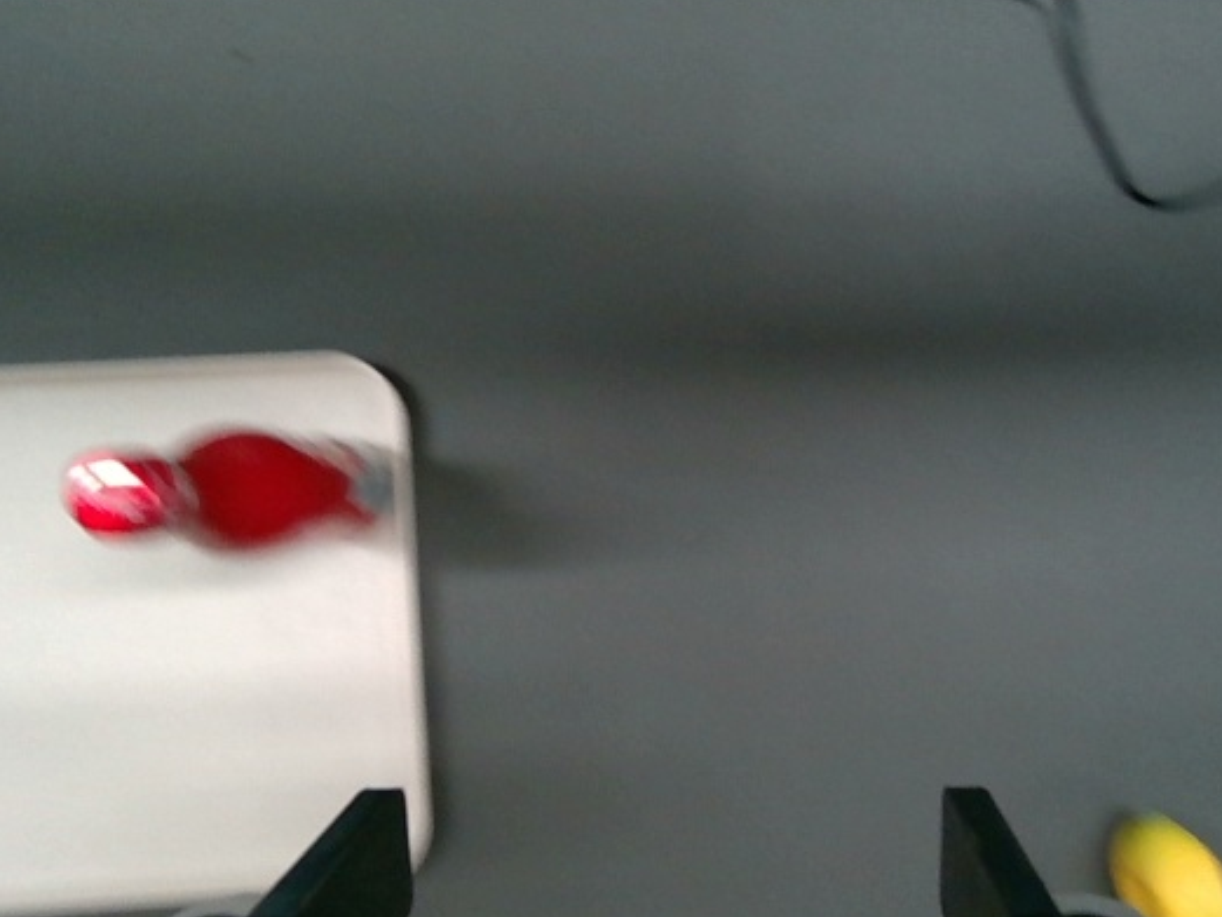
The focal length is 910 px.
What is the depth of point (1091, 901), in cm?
48.2
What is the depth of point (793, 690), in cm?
47.2
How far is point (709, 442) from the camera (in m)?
0.47
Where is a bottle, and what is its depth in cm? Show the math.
Position in the image: (245, 488)
Edge pixels: (227, 430), (227, 547)
Apparent size = 547 - 430 = 117 px
Actual size ≈ 4.5 cm
Depth = focal length · actual size / apparent size = 910 · 4.5 / 117 = 35.0 cm
